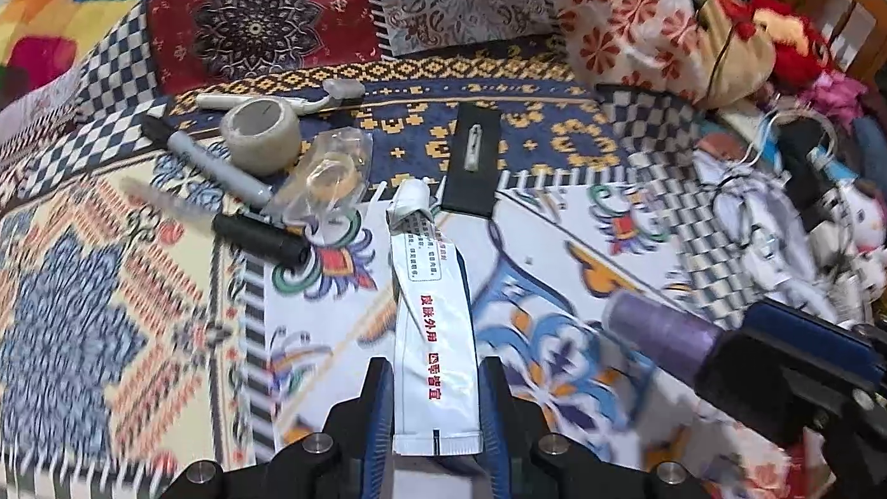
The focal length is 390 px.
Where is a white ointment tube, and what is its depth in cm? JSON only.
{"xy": [431, 321], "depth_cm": 13.0}
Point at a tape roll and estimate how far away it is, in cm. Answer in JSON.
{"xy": [262, 134], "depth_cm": 15.5}
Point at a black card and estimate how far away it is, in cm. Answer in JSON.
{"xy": [472, 158], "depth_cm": 18.8}
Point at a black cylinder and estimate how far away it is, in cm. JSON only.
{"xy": [262, 239], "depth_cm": 15.4}
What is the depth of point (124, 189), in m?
0.16
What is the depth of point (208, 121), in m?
0.19
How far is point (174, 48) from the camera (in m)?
0.24
